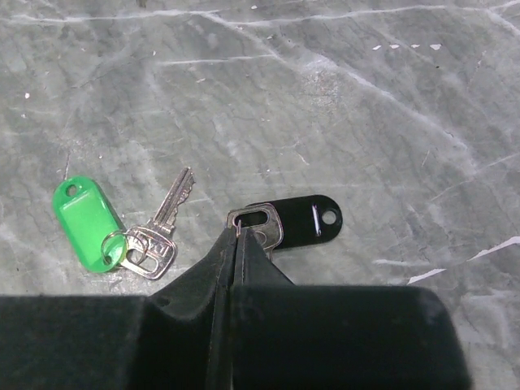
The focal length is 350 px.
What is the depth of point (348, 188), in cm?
16.3
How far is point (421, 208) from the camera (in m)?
0.160
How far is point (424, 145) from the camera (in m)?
0.166
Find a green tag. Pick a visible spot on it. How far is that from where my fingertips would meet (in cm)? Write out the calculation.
Where the fingertips would meet: at (240, 237), depth ≈ 14.9 cm
Green tag: at (84, 211), depth ≈ 16.0 cm
Forward = object depth - fingertip depth = 16.0 - 14.9 = 1.1 cm
Right of the fingertips ≈ -7.2 cm
Down from the fingertips ≈ -1.0 cm
Distance = √(forward² + right² + down²) = √(1.1² + (-7.2)² + (-1.0)²) = 7.4 cm
